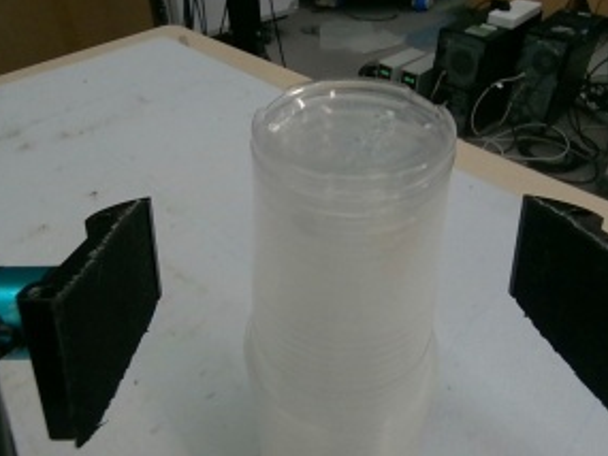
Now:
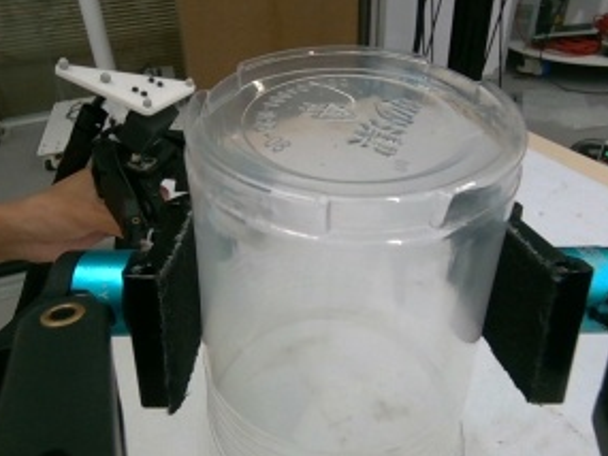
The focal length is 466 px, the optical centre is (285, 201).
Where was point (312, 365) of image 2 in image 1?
out of view
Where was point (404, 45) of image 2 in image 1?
out of view
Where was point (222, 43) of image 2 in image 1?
out of view
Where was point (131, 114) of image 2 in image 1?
out of view
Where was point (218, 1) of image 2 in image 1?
out of view
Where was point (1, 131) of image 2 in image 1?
out of view
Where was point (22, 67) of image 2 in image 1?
out of view
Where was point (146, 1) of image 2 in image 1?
out of view
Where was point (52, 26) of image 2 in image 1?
out of view
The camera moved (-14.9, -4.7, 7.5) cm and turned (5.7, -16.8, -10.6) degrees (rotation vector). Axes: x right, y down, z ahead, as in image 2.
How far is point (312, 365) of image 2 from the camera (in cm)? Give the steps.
Match in image 1: out of view, so can't triangulate
Depth by eye ≈ 7.5 cm
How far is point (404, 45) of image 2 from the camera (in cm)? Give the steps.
Match in image 1: out of view, so can't triangulate
Depth by eye ≈ 207.8 cm
